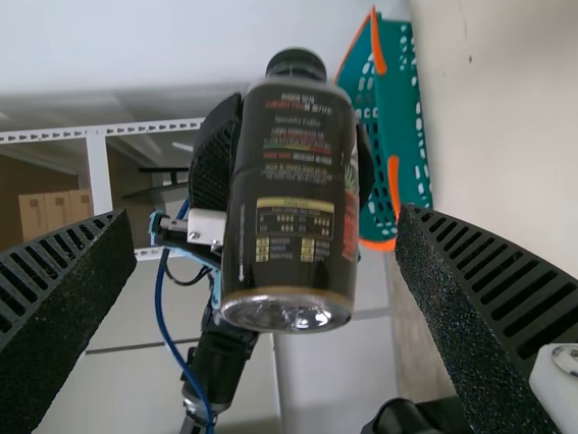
Determine whether point (127, 150) is positioned farther from the camera than point (431, 67). Answer yes or no.
Yes.
If I'm looking through this camera, how far away is point (292, 24)? Use inches.
~34.7 inches.
So how far away from us is point (116, 202) in this picture? Use inches.
~46.9 inches.
Point (279, 392) or point (37, 291), which one's closer?
Point (37, 291).
Quick one: depth of point (5, 133)? Use inches.
~43.0 inches.
What's the straight distance from point (116, 202) over to point (279, 392)? Use inches.
~76.2 inches.
